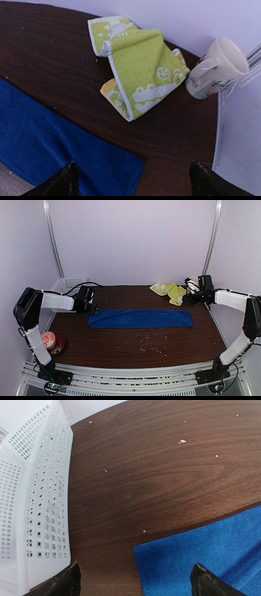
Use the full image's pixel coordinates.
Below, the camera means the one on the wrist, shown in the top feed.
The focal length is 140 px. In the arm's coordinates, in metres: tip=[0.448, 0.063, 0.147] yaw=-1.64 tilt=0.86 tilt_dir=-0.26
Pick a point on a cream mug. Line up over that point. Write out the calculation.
Cream mug: at (216, 69)
Spot straight below the gripper: (117, 162)
Error right in the image: about 0.161 m
Error up in the image: about 0.142 m
Image right, in the arm's axes = (cos(yaw), sin(yaw)) = (cos(-1.64), sin(-1.64)) = (-0.069, -0.998)
Image up, in the arm's axes = (-sin(yaw), cos(yaw)) = (0.998, -0.069)
Move = error right * image right + error up * image up = 0.161 * (-0.069, -0.998) + 0.142 * (0.998, -0.069) = (0.131, -0.170) m
Target = tip + move = (0.448, 0.063) + (0.131, -0.170) = (0.579, -0.107) m
Distance to move = sqrt(0.131^2 + (-0.170)^2) = 0.215 m
Lined up already (within 0.02 m)? 0.215 >= 0.02, so no
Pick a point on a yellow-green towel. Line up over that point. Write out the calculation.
Yellow-green towel: at (138, 69)
Spot straight below the gripper: (117, 162)
Error right in the image: about 0.034 m
Error up in the image: about 0.168 m
Image right, in the arm's axes = (cos(yaw), sin(yaw)) = (cos(-1.64), sin(-1.64)) = (-0.069, -0.998)
Image up, in the arm's axes = (-sin(yaw), cos(yaw)) = (0.998, -0.069)
Move = error right * image right + error up * image up = 0.034 * (-0.069, -0.998) + 0.168 * (0.998, -0.069) = (0.165, -0.046) m
Target = tip + move = (0.448, 0.063) + (0.165, -0.046) = (0.613, 0.017) m
Distance to move = sqrt(0.165^2 + (-0.046)^2) = 0.171 m
Lined up already (within 0.02 m)? 0.171 >= 0.02, so no
